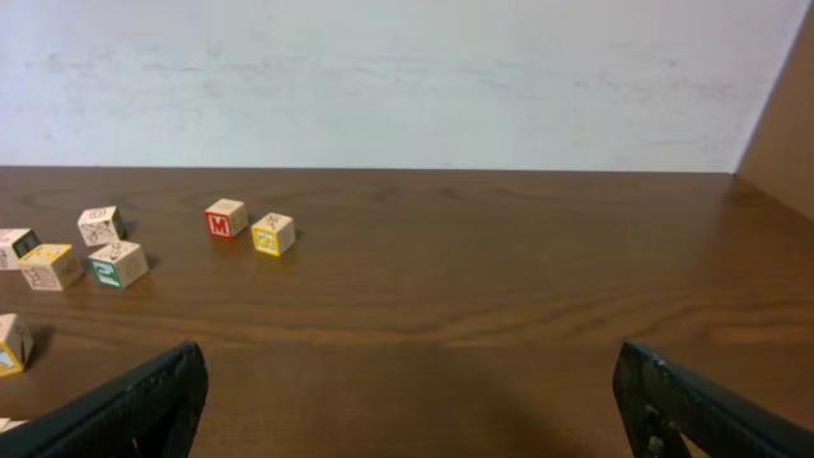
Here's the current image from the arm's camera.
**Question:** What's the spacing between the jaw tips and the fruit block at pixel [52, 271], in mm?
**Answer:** Around 399 millimetres.

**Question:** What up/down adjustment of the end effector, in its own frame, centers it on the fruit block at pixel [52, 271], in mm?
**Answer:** Down by 111 millimetres.

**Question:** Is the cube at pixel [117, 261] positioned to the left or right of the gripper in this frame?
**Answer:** Left.

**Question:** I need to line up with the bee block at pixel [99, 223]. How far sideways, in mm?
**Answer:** Left by 306 millimetres.

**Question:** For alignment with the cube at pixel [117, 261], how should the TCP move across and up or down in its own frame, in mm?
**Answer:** Left by 250 millimetres; down by 104 millimetres.

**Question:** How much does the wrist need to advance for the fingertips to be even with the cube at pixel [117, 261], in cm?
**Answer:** Around 23.8 centimetres.

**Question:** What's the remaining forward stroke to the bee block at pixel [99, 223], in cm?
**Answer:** Around 29.9 centimetres.

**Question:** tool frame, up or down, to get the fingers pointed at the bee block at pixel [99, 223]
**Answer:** Down.

